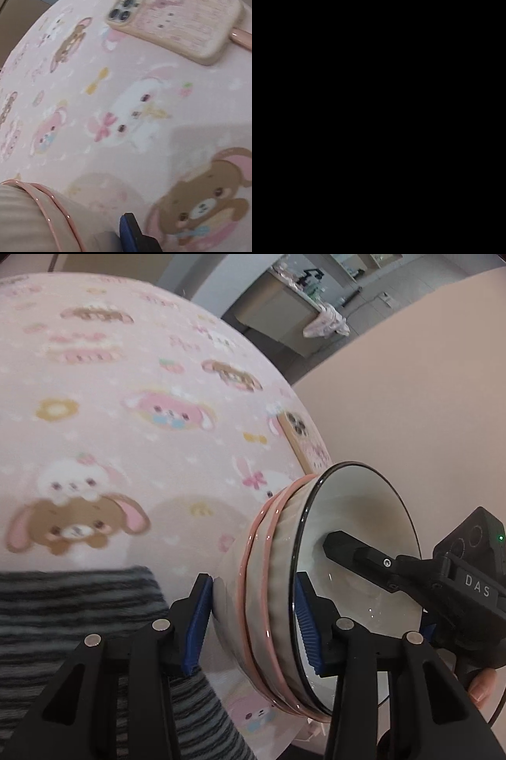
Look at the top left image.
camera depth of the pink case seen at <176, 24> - 169 mm
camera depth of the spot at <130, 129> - 185 mm
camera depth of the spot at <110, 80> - 217 mm
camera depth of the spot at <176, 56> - 175 mm
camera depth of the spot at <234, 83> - 139 mm
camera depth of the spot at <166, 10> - 180 mm
